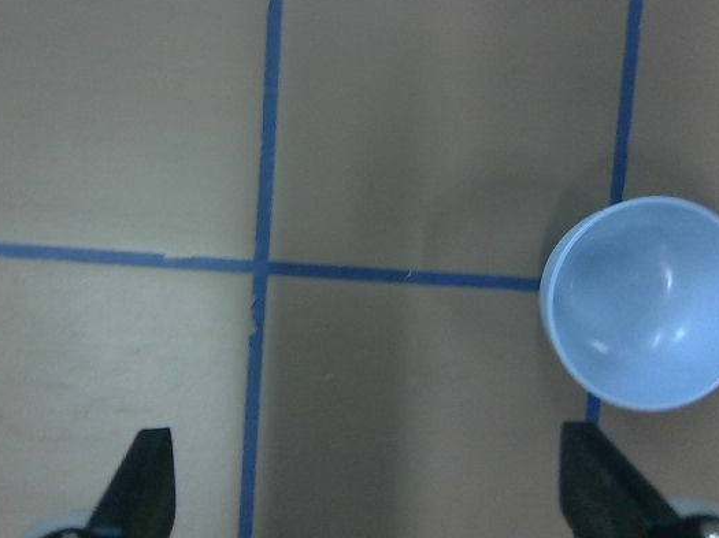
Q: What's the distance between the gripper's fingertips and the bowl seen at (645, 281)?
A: 0.354 m
